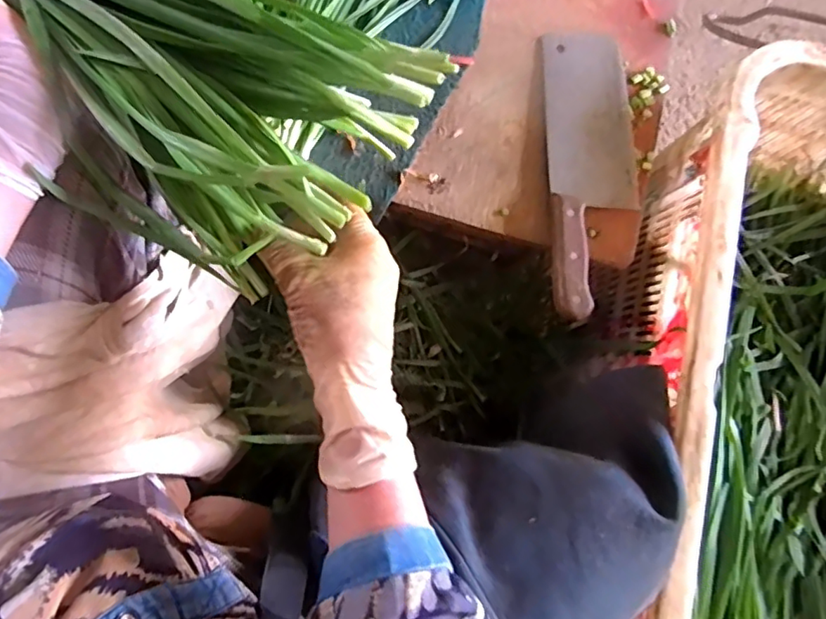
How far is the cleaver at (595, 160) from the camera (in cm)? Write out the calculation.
Opposite edges: (569, 34), (584, 321)
Actual size ≈ 28.5 cm
Apparent size = √((584 − 569)² + (321 − 34)²) = 287 px
Focal length ≈ 560 px
Distance from the camera = focal length × actual size ÷ apparent size = 560 × 28.5 ÷ 287 = 55.6 cm
